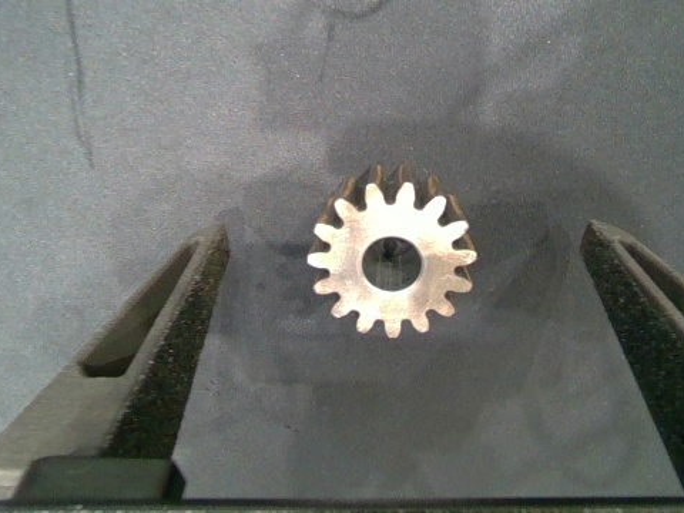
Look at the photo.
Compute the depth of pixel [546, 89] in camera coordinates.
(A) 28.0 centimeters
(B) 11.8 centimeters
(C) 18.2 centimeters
(B) 11.8 centimeters
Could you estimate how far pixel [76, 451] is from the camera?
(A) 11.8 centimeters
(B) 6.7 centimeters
(B) 6.7 centimeters
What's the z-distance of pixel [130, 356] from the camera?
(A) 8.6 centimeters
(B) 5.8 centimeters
(A) 8.6 centimeters
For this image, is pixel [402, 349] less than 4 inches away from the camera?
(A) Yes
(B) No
(B) No
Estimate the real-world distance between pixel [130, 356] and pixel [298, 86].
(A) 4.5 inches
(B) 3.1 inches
(B) 3.1 inches
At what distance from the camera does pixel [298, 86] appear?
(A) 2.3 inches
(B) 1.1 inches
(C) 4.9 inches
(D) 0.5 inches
(C) 4.9 inches
